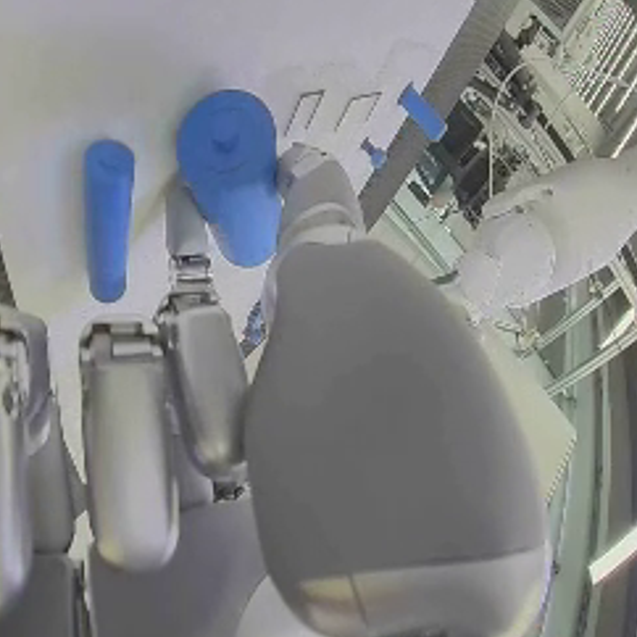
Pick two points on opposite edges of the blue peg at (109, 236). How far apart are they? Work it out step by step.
Real size: about 4.7 cm
Edges: (109, 140), (109, 301)
Size in the image = 301 - 140 = 161 px
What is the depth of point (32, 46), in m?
0.062
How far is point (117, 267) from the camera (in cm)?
11.0
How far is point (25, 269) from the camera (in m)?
0.101
